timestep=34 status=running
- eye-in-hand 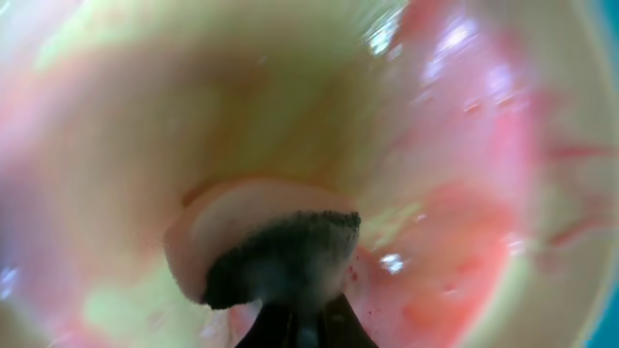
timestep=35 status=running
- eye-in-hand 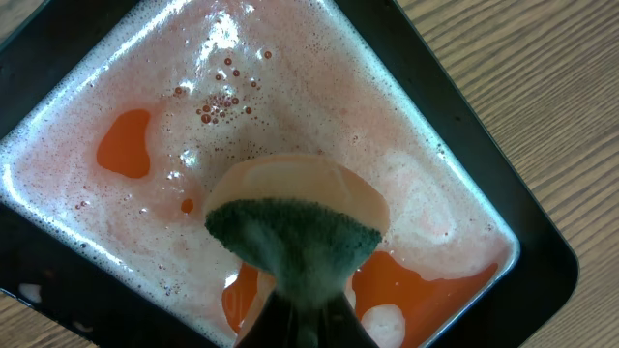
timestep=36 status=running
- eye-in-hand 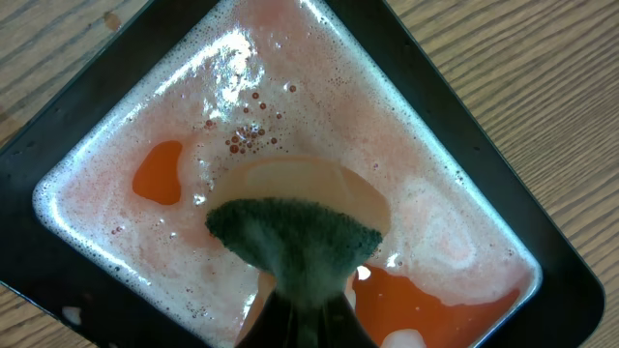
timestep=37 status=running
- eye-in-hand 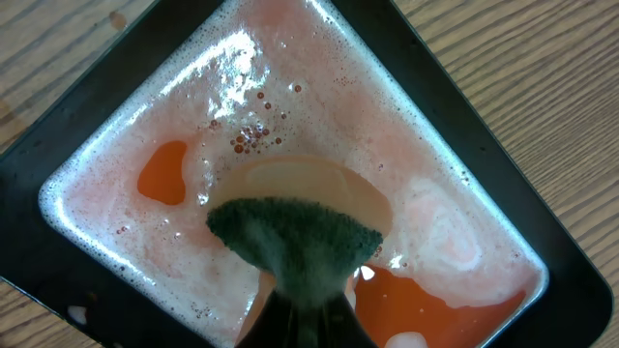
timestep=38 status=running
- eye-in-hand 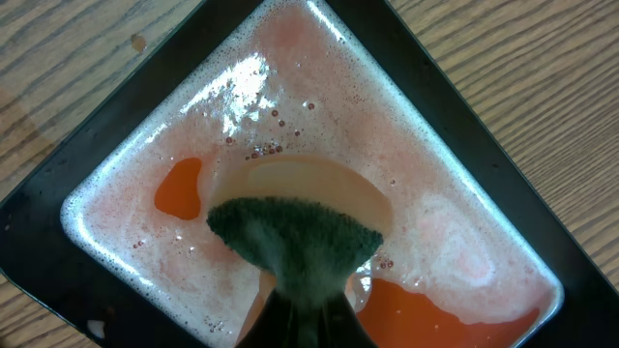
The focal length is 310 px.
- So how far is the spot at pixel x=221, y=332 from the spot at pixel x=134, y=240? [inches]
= 2.8
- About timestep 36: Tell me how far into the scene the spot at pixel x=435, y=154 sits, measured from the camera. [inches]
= 7.0
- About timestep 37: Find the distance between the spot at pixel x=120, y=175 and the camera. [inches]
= 6.1
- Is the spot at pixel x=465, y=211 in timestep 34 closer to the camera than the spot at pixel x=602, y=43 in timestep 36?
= Yes
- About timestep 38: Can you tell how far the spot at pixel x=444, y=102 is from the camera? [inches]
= 5.8
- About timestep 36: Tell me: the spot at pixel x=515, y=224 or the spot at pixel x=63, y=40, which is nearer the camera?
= spot at pixel x=63, y=40
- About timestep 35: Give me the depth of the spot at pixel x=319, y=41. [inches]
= 6.0
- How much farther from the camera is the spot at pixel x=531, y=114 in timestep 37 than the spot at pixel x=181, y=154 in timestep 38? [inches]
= 1.2
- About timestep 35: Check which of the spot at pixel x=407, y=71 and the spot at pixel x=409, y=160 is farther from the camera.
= spot at pixel x=409, y=160
